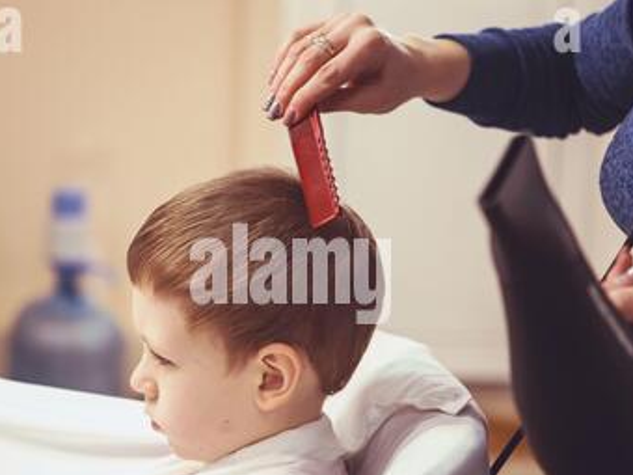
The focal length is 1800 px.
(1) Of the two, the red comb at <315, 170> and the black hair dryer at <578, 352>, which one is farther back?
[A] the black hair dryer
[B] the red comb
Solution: [B] the red comb
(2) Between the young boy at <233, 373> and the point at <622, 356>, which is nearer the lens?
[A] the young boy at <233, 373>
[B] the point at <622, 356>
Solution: [B] the point at <622, 356>
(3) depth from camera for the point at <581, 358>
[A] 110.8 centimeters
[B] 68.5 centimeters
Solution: [A] 110.8 centimeters
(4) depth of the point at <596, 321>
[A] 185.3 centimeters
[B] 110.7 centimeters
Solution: [B] 110.7 centimeters
